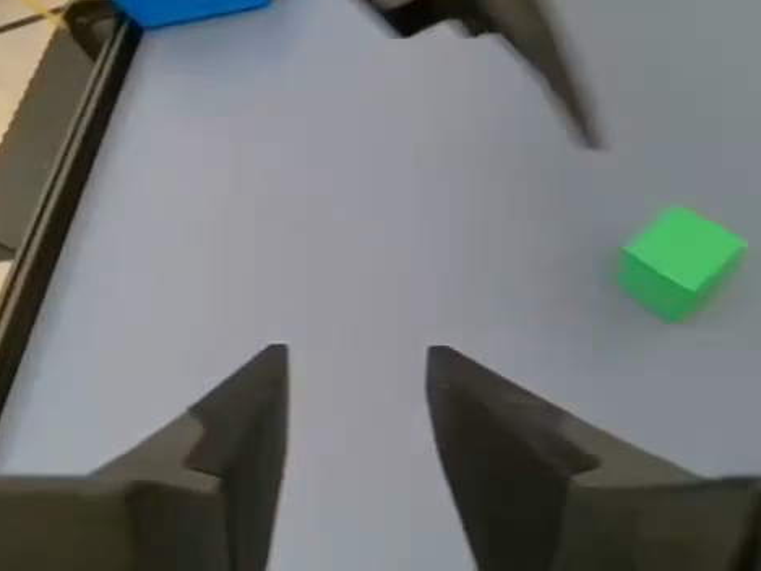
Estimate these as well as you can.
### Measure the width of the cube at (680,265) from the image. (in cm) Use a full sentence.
In reality, the cube at (680,265) is 4.2 centimetres wide.

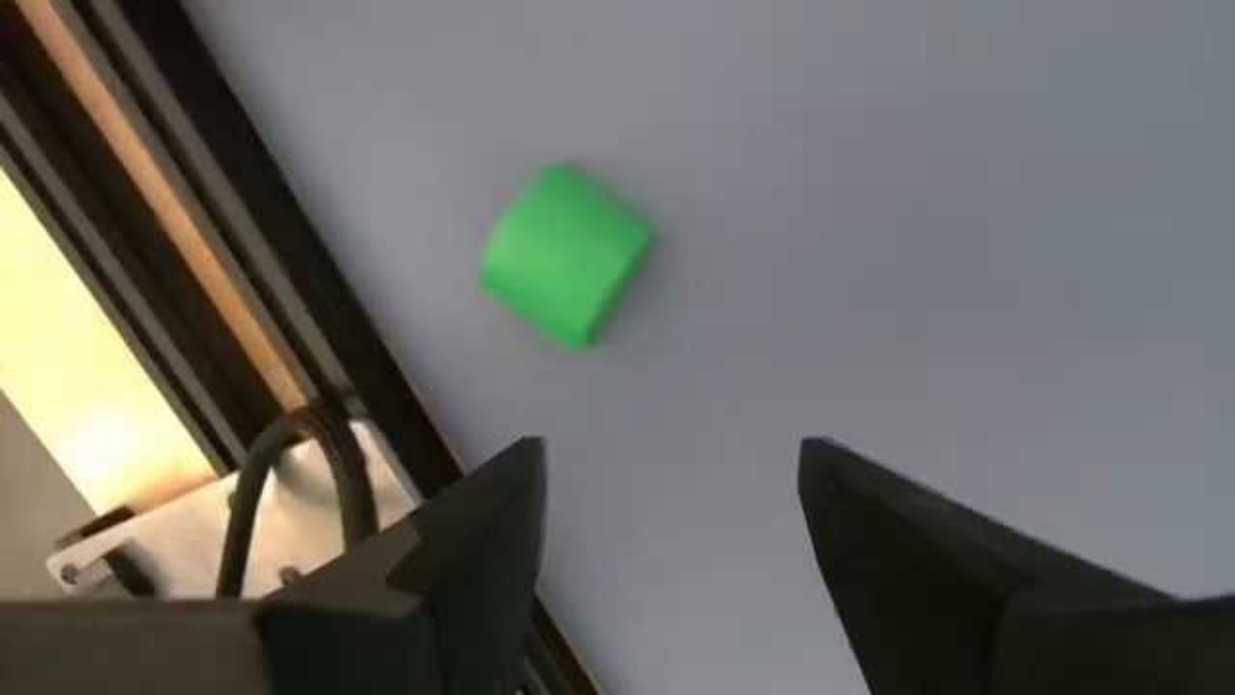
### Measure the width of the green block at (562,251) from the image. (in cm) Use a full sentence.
In reality, the green block at (562,251) is 3.6 centimetres wide.

